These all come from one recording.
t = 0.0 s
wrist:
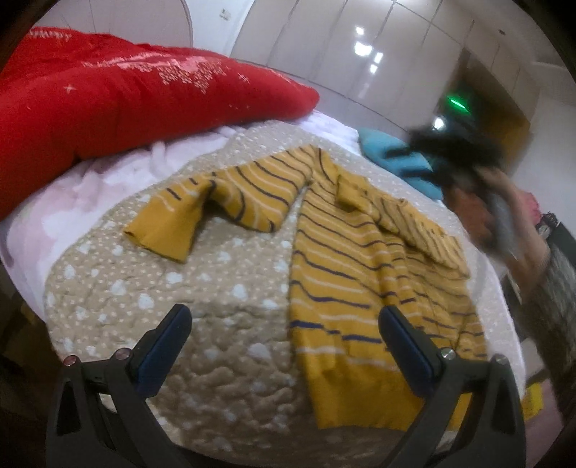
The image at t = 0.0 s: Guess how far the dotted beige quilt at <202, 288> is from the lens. Estimated at 6.2 inches.
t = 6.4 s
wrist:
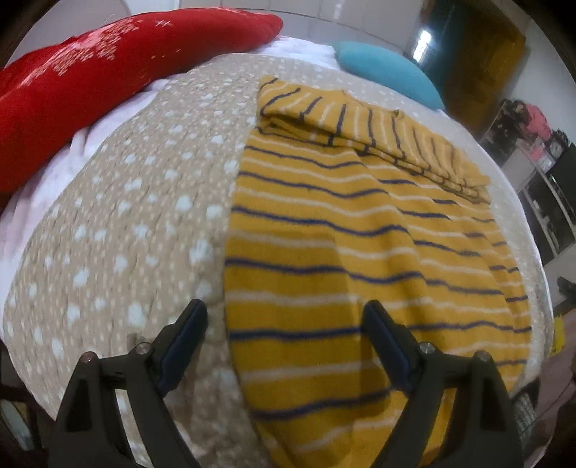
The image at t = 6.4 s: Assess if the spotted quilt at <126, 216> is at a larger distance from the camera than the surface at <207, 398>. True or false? True.
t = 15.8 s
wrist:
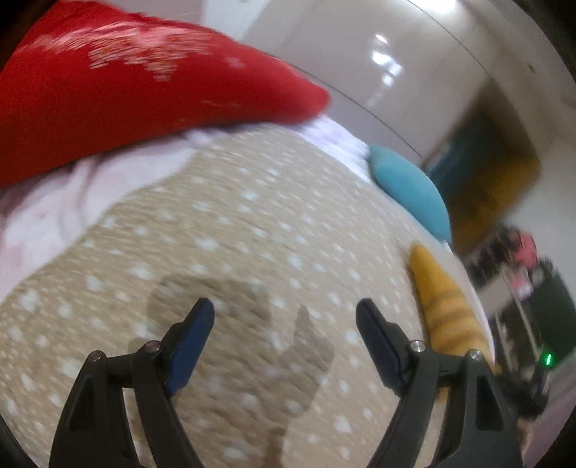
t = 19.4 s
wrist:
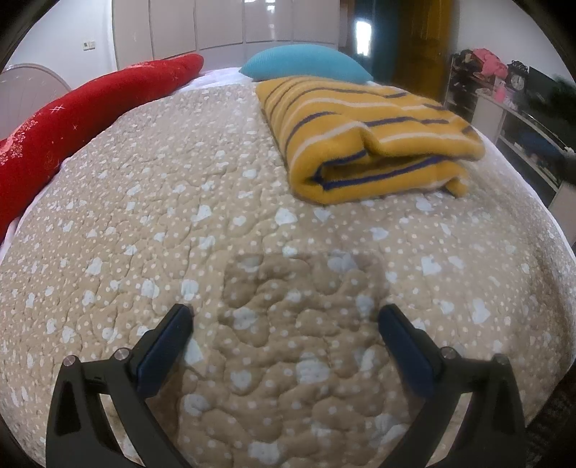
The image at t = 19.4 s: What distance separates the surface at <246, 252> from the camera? 5.0 inches or so.
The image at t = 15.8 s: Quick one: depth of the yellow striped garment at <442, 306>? It's roughly 10.1 inches from the lens.
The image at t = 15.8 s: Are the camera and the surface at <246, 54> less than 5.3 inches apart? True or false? False.
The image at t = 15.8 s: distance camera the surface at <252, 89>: Around 12.7 inches.
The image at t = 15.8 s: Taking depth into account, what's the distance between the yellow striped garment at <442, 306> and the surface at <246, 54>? Just about 21.4 inches.
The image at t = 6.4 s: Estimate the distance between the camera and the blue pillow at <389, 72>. Its depth is about 20.7 inches.
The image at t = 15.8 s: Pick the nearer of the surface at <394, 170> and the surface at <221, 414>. Looks like the surface at <221, 414>.
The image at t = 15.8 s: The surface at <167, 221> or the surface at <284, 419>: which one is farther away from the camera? The surface at <167, 221> is deeper.
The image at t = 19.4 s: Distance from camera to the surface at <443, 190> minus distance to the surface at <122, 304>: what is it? That's about 2.6 inches.
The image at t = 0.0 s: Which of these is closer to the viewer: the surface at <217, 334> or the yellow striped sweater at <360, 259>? The surface at <217, 334>, by the look of it.
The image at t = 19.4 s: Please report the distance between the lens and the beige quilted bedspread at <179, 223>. That's 5.7 inches.
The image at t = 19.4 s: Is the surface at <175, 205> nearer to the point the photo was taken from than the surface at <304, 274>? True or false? False.
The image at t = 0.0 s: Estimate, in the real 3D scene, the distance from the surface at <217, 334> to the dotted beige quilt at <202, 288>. I'd say 1.5 inches.
